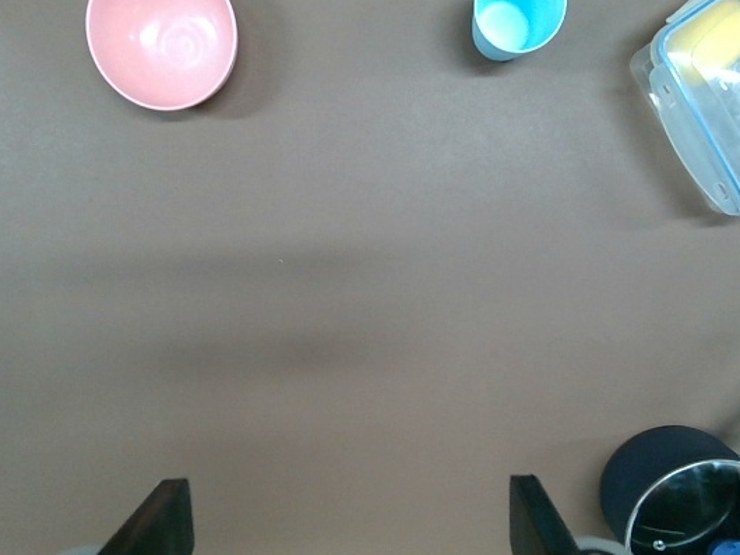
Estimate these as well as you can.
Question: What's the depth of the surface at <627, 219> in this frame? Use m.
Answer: 0.548

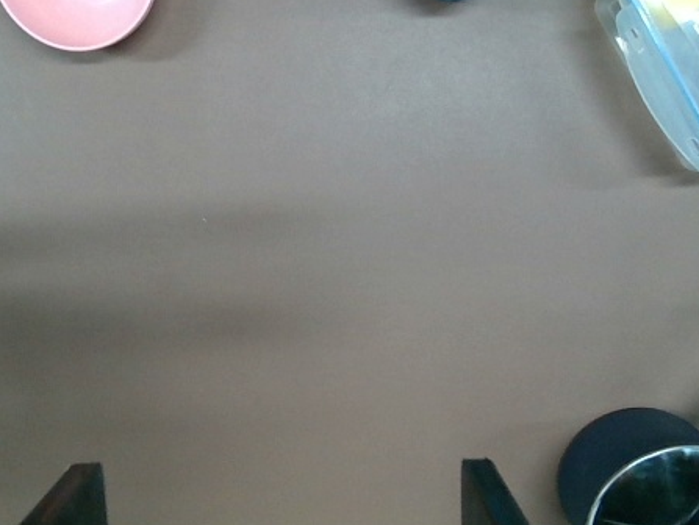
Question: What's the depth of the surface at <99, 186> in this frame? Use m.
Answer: 0.555

